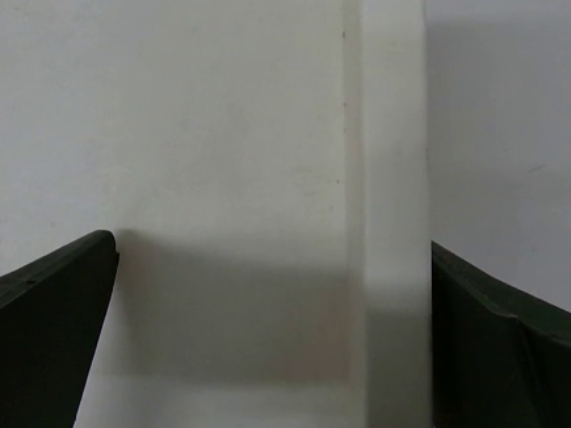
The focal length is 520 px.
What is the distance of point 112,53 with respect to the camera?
0.499 ft

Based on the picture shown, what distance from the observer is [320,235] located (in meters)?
0.149

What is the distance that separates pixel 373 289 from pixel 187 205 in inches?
2.46

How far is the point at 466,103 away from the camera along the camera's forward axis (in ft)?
1.273

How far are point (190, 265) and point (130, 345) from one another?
2.9cm

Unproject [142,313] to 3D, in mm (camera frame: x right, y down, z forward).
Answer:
(-41, 28, 149)

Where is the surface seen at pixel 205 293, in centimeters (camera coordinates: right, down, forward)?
(-2.3, 2.2, 14.8)

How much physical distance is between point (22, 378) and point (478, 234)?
13.68 inches

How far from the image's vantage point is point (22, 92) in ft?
0.502

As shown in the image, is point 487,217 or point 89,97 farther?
point 487,217

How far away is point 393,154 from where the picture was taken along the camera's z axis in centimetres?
11.6

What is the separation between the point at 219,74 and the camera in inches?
5.94

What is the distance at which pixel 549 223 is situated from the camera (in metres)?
0.386

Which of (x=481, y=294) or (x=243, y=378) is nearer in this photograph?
(x=481, y=294)

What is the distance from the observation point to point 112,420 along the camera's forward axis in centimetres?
14.9

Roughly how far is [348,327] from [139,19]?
11.0 centimetres

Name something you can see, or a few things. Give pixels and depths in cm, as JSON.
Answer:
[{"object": "top tray", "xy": [383, 66], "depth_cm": 11.6}]
